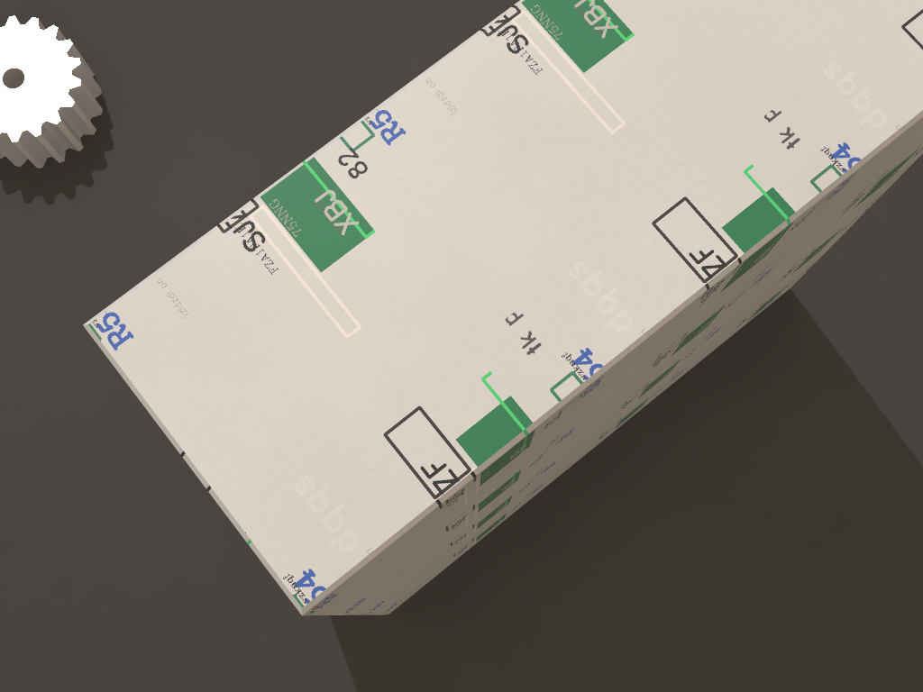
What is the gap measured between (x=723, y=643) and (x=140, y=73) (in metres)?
0.269

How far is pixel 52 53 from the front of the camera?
39.2 centimetres

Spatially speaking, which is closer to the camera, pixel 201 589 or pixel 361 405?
pixel 361 405

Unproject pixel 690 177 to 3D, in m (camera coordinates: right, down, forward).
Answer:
(0.037, -0.027, 0.197)

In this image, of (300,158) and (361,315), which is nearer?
(361,315)

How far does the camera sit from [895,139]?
0.653 feet

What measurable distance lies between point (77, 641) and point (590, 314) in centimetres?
24.9

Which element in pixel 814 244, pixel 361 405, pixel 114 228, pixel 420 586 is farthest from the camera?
pixel 114 228

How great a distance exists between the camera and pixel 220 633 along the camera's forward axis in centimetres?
37.5

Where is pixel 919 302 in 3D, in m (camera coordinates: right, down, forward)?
(0.149, -0.014, 0.396)

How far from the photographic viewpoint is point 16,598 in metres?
0.378

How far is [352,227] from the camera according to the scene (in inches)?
7.68

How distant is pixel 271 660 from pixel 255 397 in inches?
8.09

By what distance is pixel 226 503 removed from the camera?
0.609 feet

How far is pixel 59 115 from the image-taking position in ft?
1.274

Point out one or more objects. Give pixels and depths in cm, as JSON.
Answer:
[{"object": "gear", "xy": [42, 94], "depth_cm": 38.9}]

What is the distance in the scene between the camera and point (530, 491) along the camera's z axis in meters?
0.341
